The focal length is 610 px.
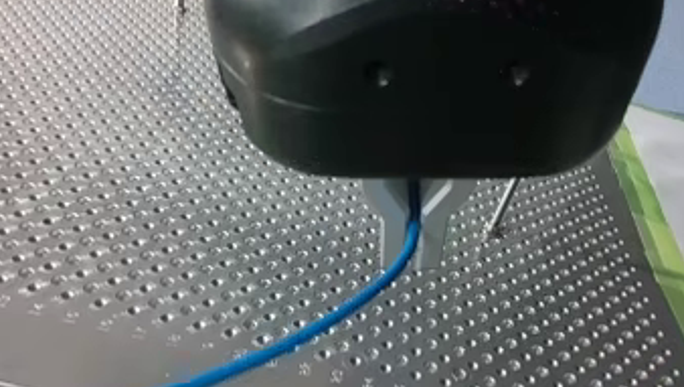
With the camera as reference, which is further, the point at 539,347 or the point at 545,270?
the point at 545,270

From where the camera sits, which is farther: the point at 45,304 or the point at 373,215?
the point at 373,215

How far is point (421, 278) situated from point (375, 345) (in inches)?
3.33

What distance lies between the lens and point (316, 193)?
1.734 feet

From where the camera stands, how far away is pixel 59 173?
47.2cm

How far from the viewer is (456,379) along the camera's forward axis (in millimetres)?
390

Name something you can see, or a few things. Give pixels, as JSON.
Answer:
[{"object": "thin post", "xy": [508, 189]}]

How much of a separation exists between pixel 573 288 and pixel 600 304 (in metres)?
0.024

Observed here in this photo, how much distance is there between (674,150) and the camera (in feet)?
2.660

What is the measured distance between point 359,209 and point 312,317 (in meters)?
0.138

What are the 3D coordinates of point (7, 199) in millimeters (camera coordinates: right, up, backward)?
(-230, -5, -435)

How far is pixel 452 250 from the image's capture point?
1.653 ft

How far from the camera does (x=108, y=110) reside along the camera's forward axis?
559mm

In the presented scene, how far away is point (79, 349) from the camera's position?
347 mm

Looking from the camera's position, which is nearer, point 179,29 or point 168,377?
point 168,377

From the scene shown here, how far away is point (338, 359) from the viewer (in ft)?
1.253

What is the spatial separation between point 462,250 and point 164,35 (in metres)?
0.428

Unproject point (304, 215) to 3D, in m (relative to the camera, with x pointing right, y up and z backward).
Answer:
(-0.030, -0.018, -0.498)
